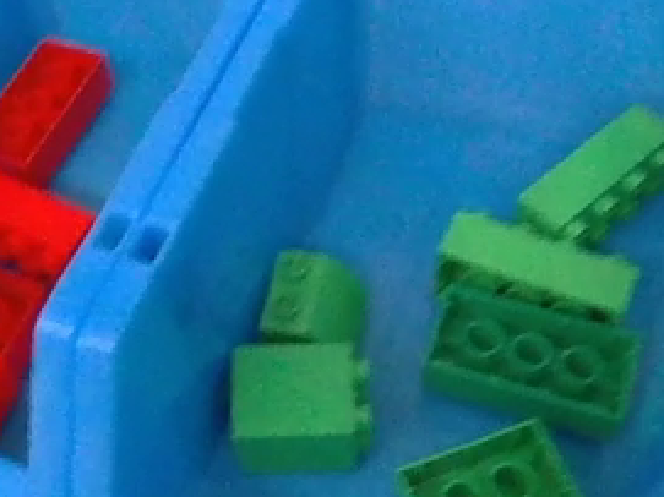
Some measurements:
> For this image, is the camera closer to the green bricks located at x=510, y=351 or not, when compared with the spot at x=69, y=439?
no
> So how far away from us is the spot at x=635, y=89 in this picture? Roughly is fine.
36 centimetres from the camera.
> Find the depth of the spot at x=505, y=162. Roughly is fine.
Roughly 39 centimetres.
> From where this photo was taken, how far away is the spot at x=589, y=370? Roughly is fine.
About 32 centimetres.
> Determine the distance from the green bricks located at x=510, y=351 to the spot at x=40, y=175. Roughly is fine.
Around 20 centimetres, point to point.
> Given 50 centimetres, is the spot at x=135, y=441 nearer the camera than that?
yes
